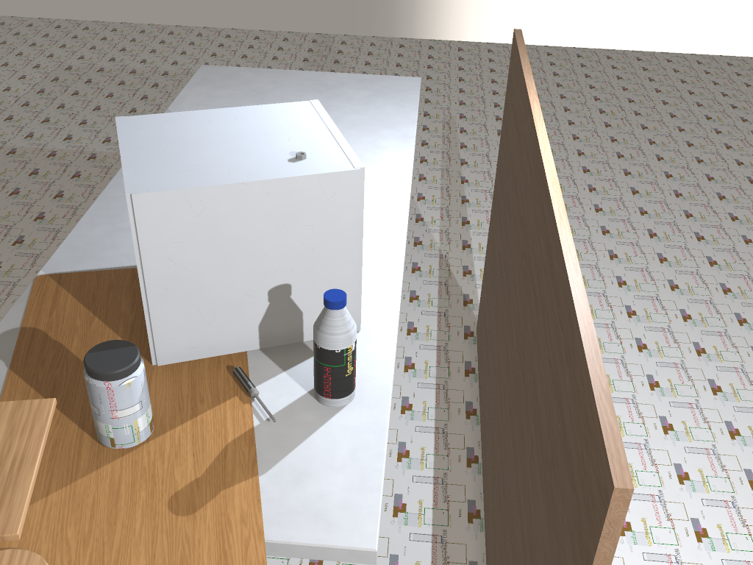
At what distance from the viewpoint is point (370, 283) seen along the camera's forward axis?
1375 millimetres

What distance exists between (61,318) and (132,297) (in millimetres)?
113

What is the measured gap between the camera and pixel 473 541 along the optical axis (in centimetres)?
198.6

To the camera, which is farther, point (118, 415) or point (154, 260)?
point (154, 260)

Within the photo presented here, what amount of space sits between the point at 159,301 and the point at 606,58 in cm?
463.3

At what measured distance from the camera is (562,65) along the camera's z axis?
5000 mm

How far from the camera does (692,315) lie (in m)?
2.817

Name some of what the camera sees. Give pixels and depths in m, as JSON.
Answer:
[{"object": "bottle", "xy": [334, 352], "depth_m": 1.062}]

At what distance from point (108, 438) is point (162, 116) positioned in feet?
1.628

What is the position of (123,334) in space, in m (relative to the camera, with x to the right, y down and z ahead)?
(-0.387, 0.079, 1.234)

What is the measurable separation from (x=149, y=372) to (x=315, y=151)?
1.299ft

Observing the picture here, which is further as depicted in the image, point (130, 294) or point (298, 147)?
point (130, 294)

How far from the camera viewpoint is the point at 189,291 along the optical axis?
112.3 cm

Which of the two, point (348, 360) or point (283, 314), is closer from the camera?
point (348, 360)

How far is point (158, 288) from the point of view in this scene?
1.104 metres

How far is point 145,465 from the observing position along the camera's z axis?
1.014 metres

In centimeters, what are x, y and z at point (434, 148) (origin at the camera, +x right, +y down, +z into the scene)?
(28.0, -65.0, 391.7)

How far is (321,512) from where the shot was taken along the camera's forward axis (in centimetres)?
96.3
